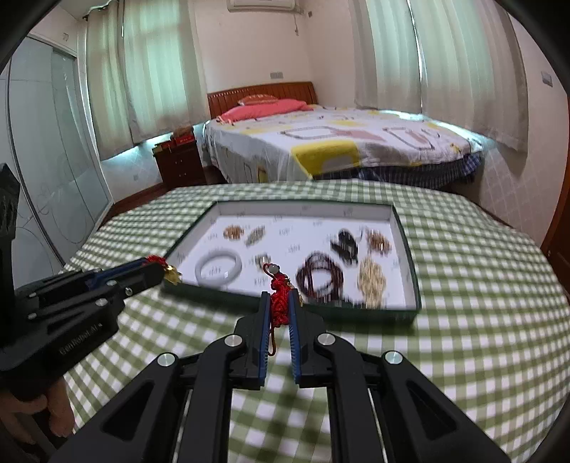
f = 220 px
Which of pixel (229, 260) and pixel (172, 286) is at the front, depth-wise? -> Pixel (172, 286)
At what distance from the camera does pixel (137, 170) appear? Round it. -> 80 inches
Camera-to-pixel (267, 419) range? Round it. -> 6 inches
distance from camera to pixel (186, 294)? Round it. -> 10 inches
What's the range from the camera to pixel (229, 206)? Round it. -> 16 inches
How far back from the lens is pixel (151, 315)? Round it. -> 10 inches
